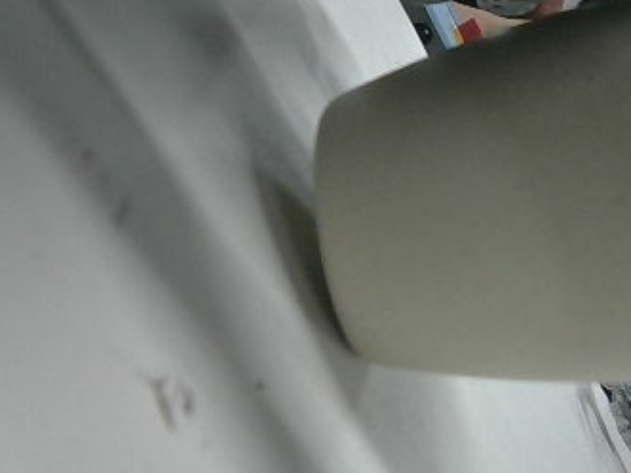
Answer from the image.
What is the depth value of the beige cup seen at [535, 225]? Somewhere near 11.7 centimeters.
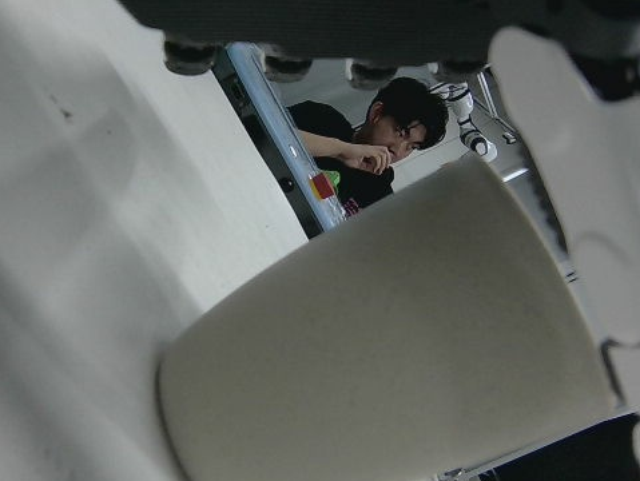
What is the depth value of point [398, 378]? Somewhere near 13.0 centimeters.
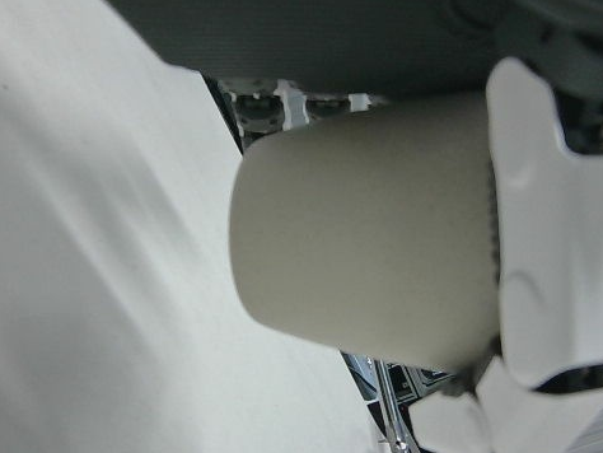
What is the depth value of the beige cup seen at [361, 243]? Somewhere near 10.9 centimeters.
